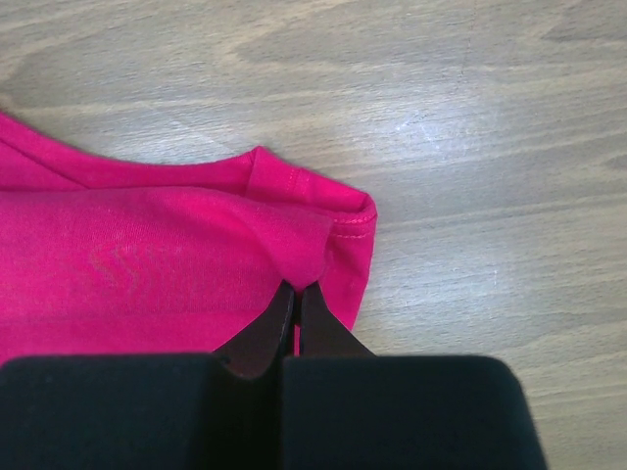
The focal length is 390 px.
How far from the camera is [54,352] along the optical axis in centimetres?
18.8

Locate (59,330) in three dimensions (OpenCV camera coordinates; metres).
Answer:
(-0.122, 0.044, 0.183)

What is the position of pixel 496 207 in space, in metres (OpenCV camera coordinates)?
(0.084, -0.014, 0.179)

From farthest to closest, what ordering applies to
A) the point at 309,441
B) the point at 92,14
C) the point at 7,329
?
1. the point at 7,329
2. the point at 92,14
3. the point at 309,441

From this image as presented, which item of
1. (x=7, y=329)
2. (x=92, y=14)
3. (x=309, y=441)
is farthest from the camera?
(x=7, y=329)

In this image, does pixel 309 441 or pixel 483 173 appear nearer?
pixel 309 441

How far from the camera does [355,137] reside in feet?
0.566

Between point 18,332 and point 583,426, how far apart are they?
0.948 ft

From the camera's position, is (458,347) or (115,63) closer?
(115,63)

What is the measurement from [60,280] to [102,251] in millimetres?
25

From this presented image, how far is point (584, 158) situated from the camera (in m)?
0.175

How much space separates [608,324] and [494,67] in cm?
13.8

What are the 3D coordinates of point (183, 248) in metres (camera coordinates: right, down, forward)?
(-0.058, 0.005, 0.170)

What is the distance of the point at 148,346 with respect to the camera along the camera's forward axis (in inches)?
7.26

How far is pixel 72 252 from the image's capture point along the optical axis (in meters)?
0.169

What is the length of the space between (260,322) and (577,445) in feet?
0.669

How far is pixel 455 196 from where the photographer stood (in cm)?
17.8

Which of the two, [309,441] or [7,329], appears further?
[7,329]

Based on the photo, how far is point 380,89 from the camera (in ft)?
0.553

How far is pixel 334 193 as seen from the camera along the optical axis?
0.579 feet

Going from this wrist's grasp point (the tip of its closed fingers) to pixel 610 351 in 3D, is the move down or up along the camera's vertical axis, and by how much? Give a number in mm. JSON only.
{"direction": "down", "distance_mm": 38}

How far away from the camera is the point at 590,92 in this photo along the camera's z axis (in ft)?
0.555

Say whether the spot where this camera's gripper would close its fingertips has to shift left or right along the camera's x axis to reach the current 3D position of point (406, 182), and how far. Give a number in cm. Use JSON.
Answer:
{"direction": "right", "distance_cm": 4.6}

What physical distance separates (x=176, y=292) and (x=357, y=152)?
0.103m

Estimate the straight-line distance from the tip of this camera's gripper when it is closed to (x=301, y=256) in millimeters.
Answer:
12

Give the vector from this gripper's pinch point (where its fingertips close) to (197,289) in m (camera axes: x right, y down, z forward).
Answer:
(-0.048, 0.004, 0.026)

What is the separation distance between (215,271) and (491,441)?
0.507ft
